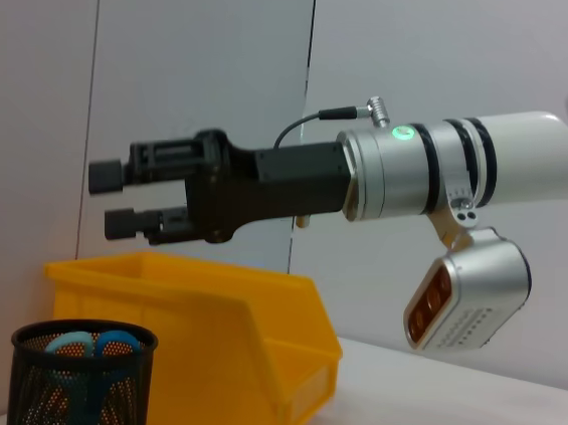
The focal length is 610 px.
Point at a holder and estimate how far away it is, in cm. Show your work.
Pixel: (83, 380)
Edge pixels: (11, 374), (151, 374)
Apparent size = 151 - 11 = 140 px
Physical size ~ 7.5 cm
Depth = focal length * physical size / apparent size = 610 * 7.5 / 140 = 32.7 cm
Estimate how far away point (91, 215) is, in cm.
55.9
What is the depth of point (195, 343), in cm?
44.7
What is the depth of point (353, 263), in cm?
85.1
